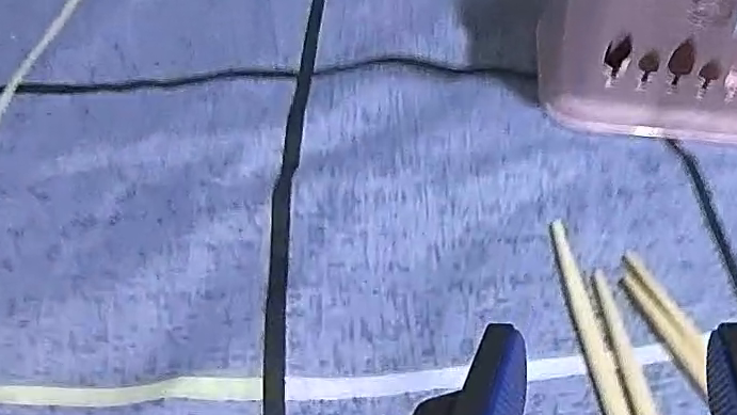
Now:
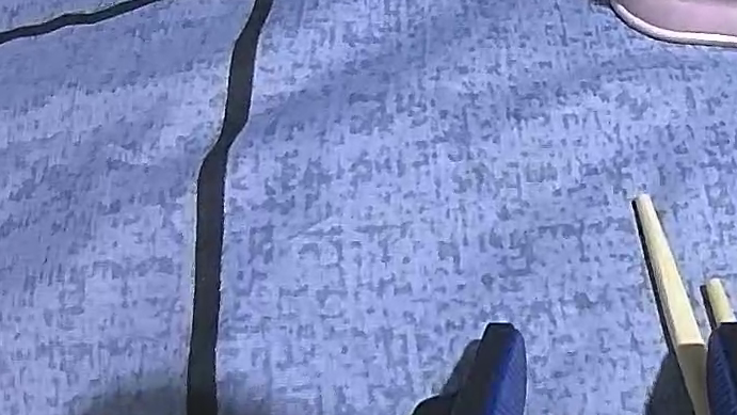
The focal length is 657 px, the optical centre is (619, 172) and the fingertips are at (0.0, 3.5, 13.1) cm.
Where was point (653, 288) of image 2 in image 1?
[560, 277]
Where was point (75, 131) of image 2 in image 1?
[168, 161]
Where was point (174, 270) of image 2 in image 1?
[255, 249]
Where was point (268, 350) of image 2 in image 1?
[320, 297]
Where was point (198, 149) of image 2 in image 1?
[266, 179]
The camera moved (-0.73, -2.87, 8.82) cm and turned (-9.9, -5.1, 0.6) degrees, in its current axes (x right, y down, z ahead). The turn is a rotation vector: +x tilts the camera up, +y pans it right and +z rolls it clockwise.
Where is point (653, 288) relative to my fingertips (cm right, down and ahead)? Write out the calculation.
In image 1: (560, 277)
Lens distortion: small
Without the rotation = (560, 277) rotated by (9.9, 5.1, -0.6) degrees = (620, 163)
Parallax in y = 163 - 288 = -125 px
Pixels from centre = 163 - 172 = -9 px
Depth = (focal length × move down - pixels from centre × move ahead) / parallax = (657 × (-2.87) - (-9) × 8.82) / (-125) = (-1885.59 - (-79.38)) / (-125) = -1806.21 / (-125) = 14.4 cm
Right of the camera = (x - centre x) × depth / focal length = (653 - 619) × 14.4 / 657 = 0.7 cm
Down from the camera = (y - centre y) × depth / focal length = (288 - 172) × 14.4 / 657 = 2.5 cm
Offset = (right, down, depth) - fingertips = (0.7, 2.5, 14.4) - (0.0, 3.5, 13.1) = (0.7, -1.0, 1.3) cm
Is that point where the fingertips would close? no
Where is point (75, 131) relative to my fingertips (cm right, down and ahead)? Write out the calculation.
In image 1: (168, 161)
Lens distortion: too large to triangulate
Depth by eye ≈ 13.3 cm
Right of the camera ≈ -14.9 cm
Down from the camera ≈ -1.1 cm
Offset = (right, down, depth) - fingertips = (-14.9, -1.1, 13.3) - (0.0, 3.5, 13.1) = (-14.9, -4.6, 0.2) cm
Is that point where the fingertips would close? no
